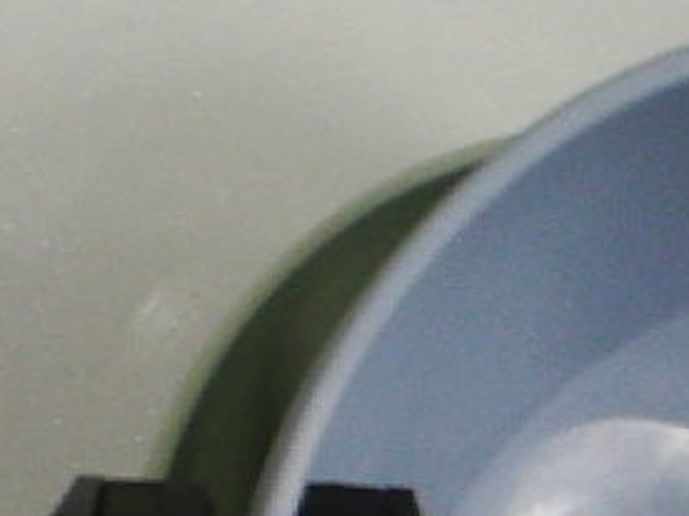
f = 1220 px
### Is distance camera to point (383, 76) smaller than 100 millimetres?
No

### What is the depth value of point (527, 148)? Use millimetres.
I'd say 127 millimetres.

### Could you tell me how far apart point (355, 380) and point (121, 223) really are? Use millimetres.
Close to 90 millimetres.

